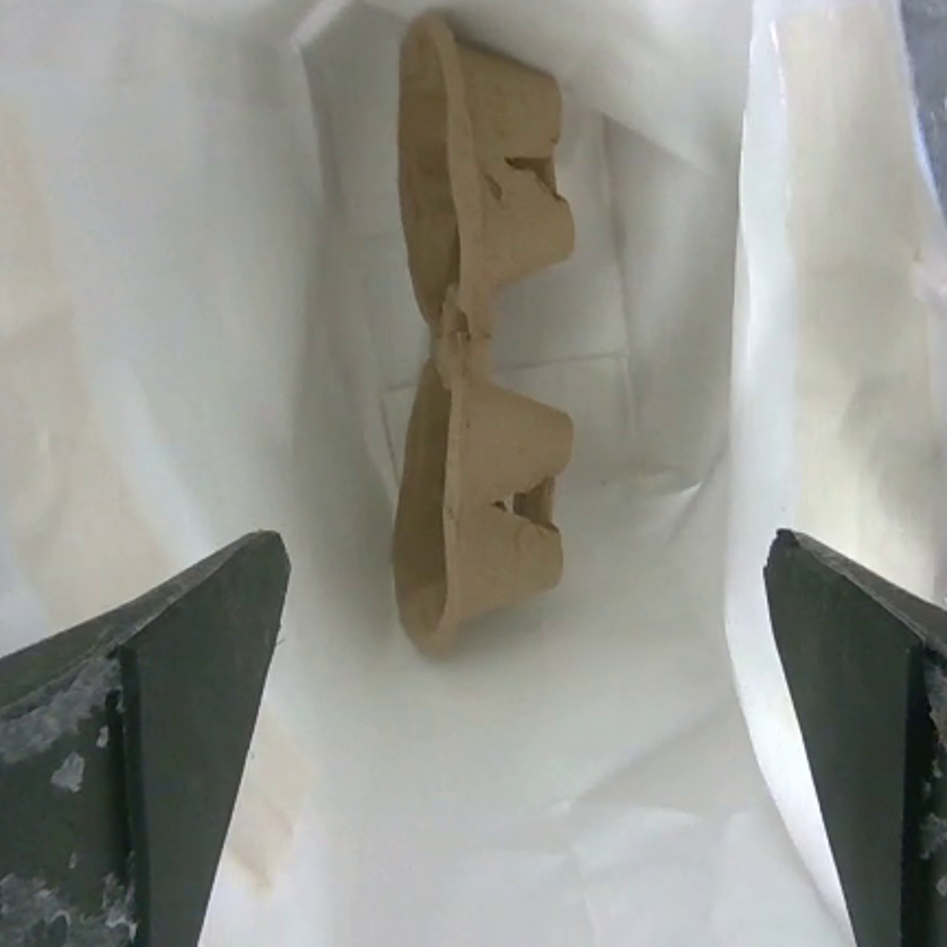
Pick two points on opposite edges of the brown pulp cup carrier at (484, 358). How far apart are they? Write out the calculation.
Physical size ≈ 17.7 cm
Edge pixels: (481, 613), (489, 54)
Size in the image = sqrt((489 - 481)^2 + (613 - 54)^2) = 559 px
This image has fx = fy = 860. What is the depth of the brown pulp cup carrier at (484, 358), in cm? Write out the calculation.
Distance from the camera = focal length * physical size / size in the image = 860 * 17.7 / 559 = 27.2 cm
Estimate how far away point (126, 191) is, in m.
0.188
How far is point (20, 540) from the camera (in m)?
0.136
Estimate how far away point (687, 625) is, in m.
0.289
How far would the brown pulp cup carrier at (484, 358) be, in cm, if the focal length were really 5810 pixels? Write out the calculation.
Distance from the camera = focal length * physical size / size in the image = 5810 * 17.7 / 559 = 184.0 cm
